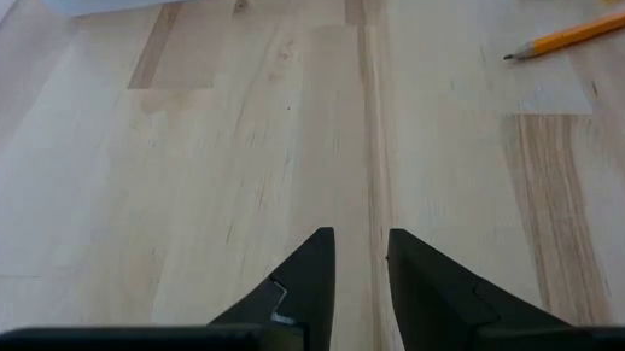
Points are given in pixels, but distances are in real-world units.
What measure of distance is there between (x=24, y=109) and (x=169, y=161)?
8.8 cm

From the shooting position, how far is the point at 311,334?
6.4 centimetres

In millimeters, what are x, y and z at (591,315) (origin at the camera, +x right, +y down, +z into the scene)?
(97, 49, 131)

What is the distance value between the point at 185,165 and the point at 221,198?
25 millimetres

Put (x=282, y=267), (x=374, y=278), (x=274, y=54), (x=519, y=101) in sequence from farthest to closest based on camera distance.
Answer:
(x=274, y=54) → (x=519, y=101) → (x=374, y=278) → (x=282, y=267)

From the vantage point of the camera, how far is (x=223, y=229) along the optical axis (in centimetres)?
15.8

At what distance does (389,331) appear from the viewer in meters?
0.134

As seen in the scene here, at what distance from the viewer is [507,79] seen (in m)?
0.189

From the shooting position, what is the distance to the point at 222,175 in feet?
0.562

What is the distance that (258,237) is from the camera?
0.155 m

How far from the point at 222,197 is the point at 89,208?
0.186 feet

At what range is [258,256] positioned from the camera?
0.496ft

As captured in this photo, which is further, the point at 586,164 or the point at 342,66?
the point at 342,66

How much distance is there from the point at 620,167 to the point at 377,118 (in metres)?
0.105

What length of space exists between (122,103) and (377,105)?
0.414 ft

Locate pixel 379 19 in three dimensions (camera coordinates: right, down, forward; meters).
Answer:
(0.038, -0.087, 0.218)

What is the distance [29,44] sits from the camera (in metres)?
0.226

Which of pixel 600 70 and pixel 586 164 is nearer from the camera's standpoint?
pixel 586 164

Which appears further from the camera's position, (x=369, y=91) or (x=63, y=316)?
(x=369, y=91)

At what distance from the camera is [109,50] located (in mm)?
219

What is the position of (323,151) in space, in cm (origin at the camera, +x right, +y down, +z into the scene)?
(0.5, -1.1, 17.4)

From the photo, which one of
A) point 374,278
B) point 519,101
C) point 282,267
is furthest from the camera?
point 519,101

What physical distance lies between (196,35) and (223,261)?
13.5 cm
